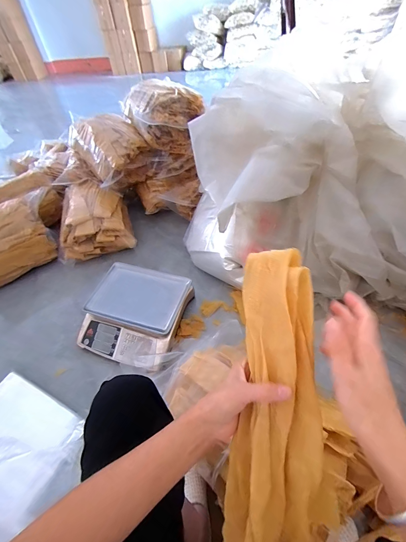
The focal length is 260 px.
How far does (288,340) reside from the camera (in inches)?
12.29

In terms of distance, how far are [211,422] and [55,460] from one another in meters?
0.593

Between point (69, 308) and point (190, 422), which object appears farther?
point (69, 308)

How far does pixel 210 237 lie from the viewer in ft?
3.245

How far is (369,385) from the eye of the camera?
0.760 feet

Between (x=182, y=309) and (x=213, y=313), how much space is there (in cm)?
13.0

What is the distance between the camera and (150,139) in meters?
1.103

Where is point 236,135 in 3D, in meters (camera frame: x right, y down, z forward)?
(0.110, -0.445, 0.862)

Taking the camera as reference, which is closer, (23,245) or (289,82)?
(289,82)

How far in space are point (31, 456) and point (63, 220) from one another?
0.837m

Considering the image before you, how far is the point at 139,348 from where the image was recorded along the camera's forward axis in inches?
32.51

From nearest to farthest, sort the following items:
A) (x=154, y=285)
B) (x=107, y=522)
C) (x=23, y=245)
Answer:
(x=107, y=522) < (x=154, y=285) < (x=23, y=245)

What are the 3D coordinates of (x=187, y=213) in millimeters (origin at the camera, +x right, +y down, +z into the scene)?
(-76, -277, 1267)

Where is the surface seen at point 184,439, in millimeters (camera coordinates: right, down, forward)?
(-22, 199, 310)

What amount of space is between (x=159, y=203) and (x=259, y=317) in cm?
106.4

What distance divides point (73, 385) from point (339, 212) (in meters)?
1.005

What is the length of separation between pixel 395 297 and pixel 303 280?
2.159ft

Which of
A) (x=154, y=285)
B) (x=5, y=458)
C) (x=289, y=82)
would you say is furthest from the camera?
(x=154, y=285)

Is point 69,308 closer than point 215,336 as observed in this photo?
No

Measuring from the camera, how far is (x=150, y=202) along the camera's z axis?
1.284m

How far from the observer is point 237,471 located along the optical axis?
0.330 metres

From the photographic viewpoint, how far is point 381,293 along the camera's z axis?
79.2 cm

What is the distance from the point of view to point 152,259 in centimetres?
121.8
